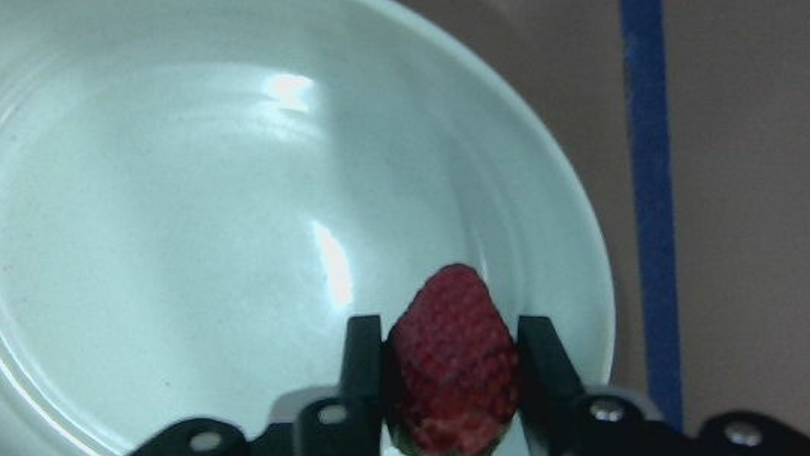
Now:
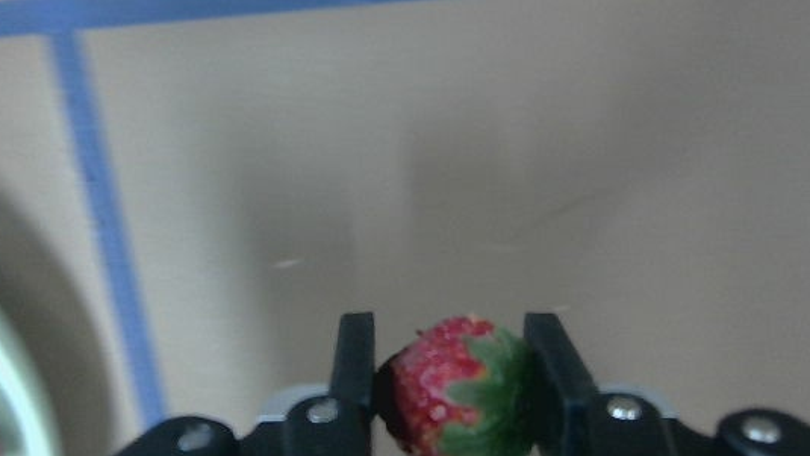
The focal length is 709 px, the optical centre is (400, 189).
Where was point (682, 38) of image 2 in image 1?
out of view
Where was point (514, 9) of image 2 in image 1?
out of view
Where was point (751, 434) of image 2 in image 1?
on the gripper
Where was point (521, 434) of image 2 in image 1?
moved
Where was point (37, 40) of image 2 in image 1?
out of view
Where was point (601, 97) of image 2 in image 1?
out of view
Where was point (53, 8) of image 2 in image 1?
out of view
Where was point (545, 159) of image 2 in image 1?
out of view
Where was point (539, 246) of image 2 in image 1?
out of view
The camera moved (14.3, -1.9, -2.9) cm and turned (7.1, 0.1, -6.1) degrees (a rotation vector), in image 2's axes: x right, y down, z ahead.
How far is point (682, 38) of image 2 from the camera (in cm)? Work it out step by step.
Match in image 1: out of view, so can't triangulate
Depth ≈ 17.1 cm
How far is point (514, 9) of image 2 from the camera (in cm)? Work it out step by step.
Match in image 1: out of view, so can't triangulate
Depth ≈ 17.2 cm
